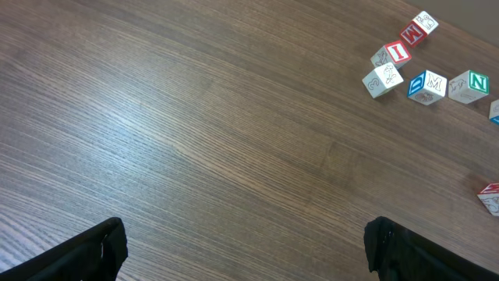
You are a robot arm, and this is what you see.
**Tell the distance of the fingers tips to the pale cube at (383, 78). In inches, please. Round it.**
Around 12 inches, I'd say.

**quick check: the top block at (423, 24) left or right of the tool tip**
Looks like right.

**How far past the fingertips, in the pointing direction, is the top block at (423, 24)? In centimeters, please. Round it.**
32 centimeters along the approach axis.

